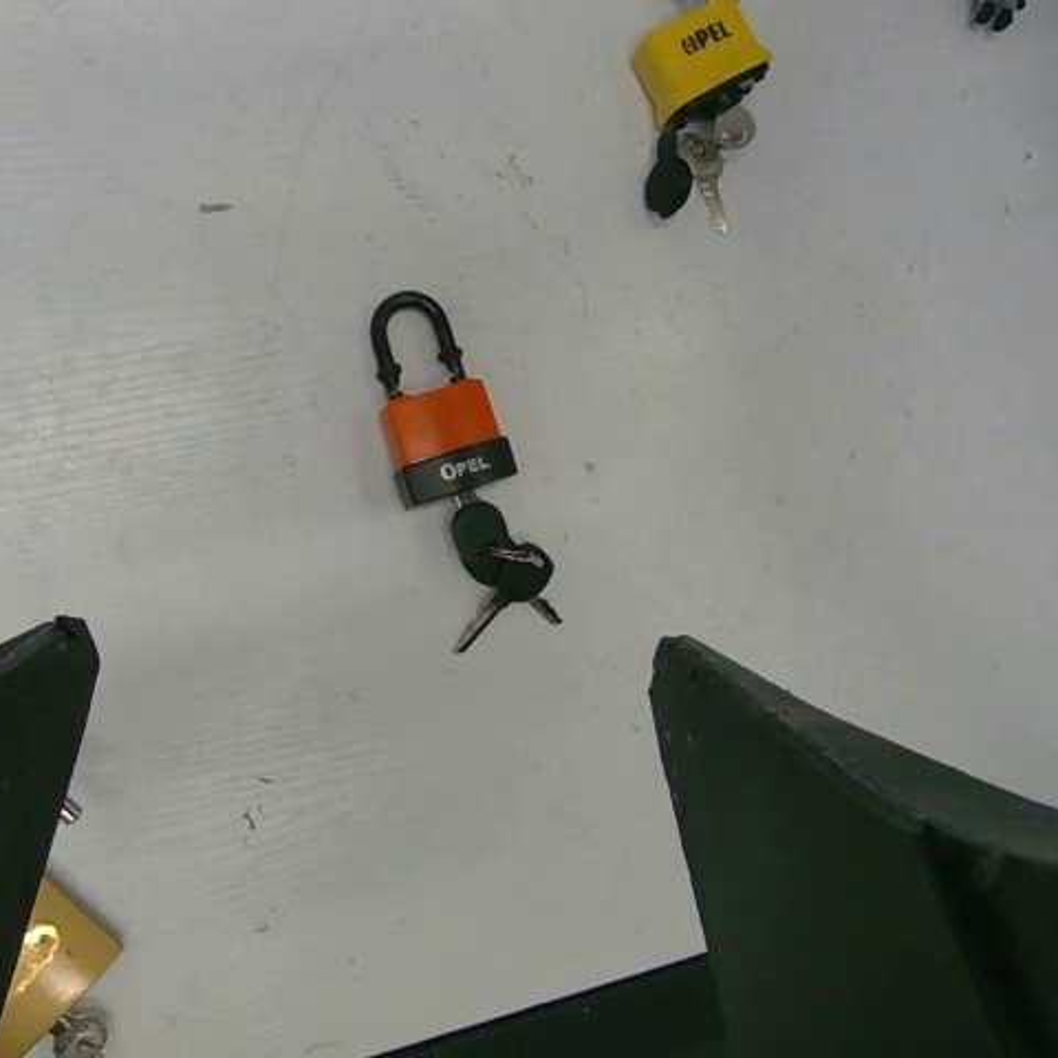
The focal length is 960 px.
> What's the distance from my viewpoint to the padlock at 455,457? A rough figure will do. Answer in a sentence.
From the lens, the padlock at 455,457 is about 37 cm away.
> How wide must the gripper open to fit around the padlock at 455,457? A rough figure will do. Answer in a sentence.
The width of the padlock at 455,457 is 4 cm.
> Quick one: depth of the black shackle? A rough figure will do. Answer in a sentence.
In this image, the depth of the black shackle is roughly 38 cm.
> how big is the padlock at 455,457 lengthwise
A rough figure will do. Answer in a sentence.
The true length of the padlock at 455,457, not its pixel size, is 9 cm.
